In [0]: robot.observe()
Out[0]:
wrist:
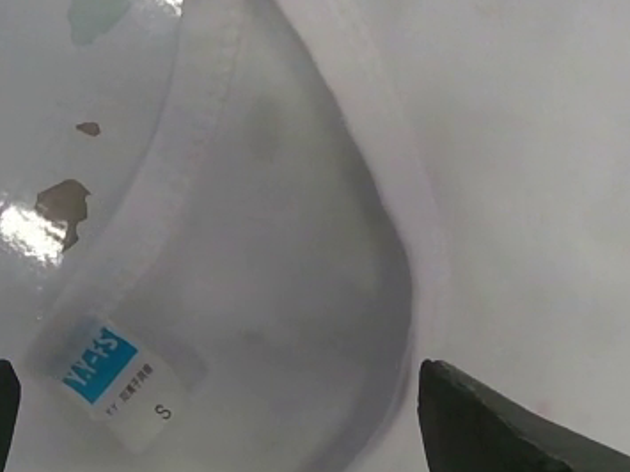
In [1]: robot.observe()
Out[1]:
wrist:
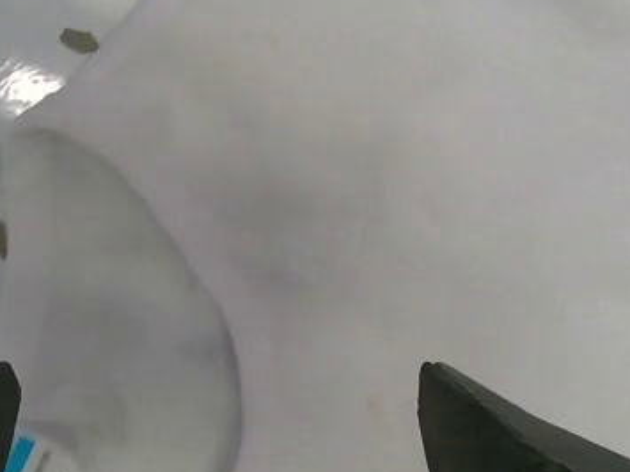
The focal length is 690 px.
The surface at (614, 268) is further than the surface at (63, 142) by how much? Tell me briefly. Just about 36mm.
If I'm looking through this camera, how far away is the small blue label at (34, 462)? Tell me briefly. 187mm or so.
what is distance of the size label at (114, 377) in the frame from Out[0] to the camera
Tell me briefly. Depth: 163mm.
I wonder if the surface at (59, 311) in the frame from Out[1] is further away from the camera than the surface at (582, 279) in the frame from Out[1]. no
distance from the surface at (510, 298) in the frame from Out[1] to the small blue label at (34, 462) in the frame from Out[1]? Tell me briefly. Roughly 146mm.
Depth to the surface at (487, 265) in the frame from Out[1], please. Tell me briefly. Maybe 207mm.
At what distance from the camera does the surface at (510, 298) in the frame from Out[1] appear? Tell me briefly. Looks like 209mm.
